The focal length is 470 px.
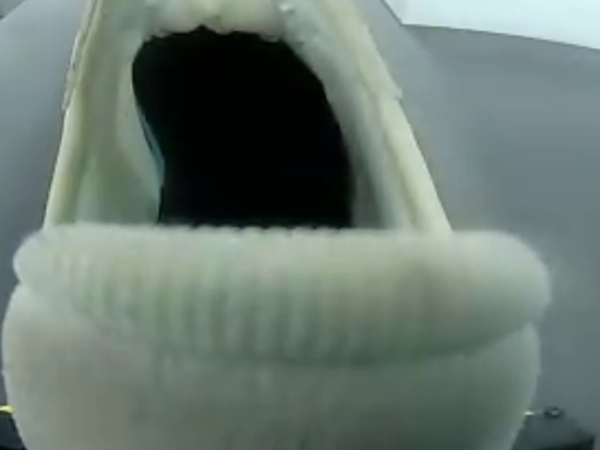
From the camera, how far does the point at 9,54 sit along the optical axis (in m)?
0.313

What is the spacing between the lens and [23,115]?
0.803 ft

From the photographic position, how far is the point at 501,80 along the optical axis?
0.289 meters

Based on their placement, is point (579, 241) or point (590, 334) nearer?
point (590, 334)

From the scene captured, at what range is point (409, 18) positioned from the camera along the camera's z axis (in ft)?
1.121

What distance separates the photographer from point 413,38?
1.071 ft

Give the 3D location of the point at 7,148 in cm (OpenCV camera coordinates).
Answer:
(-16.3, -4.3, 22.2)

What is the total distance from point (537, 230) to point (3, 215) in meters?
0.246

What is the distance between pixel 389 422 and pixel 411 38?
334mm

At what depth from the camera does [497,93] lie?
27.4cm

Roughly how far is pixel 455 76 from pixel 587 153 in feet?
0.332

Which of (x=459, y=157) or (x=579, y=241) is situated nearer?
(x=579, y=241)

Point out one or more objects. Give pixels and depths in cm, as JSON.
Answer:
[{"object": "shoe", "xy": [276, 433], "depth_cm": 4.3}]

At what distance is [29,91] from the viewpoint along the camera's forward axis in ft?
0.876

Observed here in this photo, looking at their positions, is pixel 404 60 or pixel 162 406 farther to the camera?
pixel 404 60

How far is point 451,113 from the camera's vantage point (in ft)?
0.835

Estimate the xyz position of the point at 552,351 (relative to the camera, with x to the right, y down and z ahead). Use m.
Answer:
(0.094, 0.047, 0.149)

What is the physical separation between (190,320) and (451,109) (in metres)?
0.248
